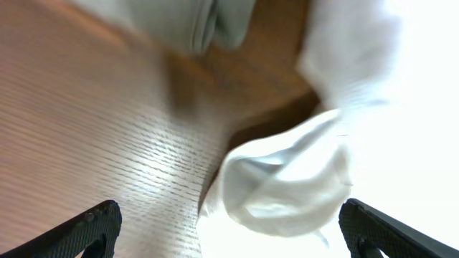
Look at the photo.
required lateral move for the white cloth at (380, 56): Right.
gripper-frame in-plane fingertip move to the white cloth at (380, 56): 0.112 m right, then 0.045 m up.
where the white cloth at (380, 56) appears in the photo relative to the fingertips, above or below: Above.
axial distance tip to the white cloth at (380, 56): 0.108 m.
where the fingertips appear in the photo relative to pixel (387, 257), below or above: Above.
